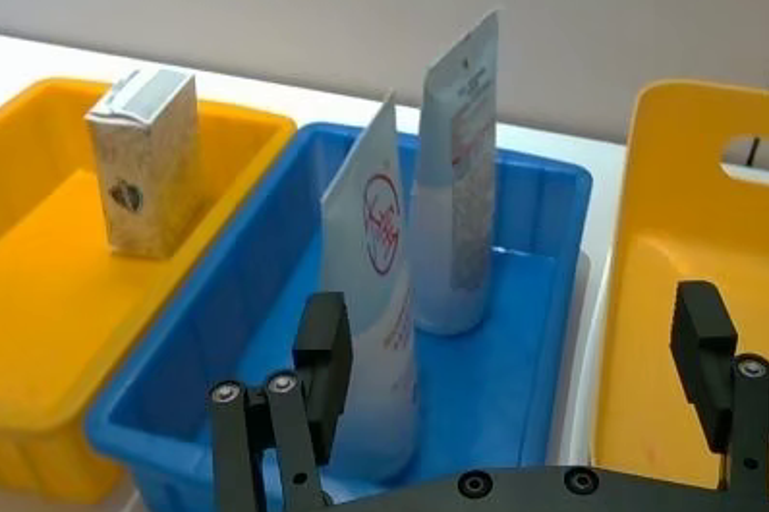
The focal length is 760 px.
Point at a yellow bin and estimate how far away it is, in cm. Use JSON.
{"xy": [4, 312], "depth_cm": 41.0}
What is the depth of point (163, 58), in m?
0.63
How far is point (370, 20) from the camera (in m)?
0.56
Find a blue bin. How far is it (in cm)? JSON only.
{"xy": [227, 323], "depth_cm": 37.8}
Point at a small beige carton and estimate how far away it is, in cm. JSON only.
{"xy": [145, 130], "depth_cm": 38.3}
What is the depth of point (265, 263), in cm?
41.4
